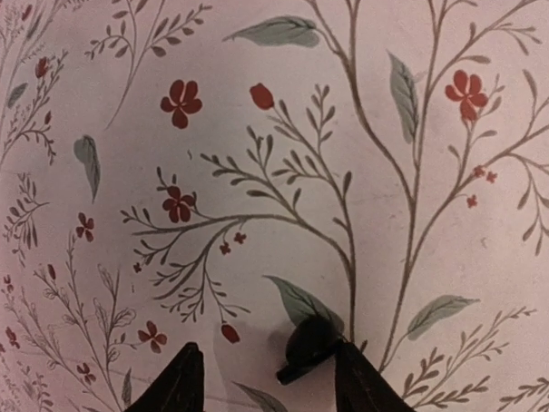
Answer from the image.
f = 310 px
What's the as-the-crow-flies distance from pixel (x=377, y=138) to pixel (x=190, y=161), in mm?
61 mm
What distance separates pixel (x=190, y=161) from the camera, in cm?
10.2 cm
